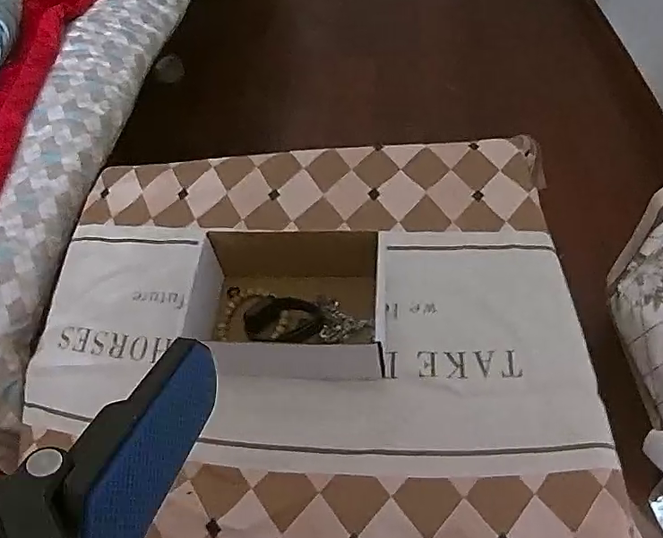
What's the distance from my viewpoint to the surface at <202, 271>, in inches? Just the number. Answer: 21.0
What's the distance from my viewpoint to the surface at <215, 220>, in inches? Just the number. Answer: 25.6
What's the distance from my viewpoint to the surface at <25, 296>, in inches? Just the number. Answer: 25.4
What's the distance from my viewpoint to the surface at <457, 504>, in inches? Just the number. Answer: 17.0
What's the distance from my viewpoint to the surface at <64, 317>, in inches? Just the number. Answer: 23.2
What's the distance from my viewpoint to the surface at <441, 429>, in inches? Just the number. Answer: 18.6
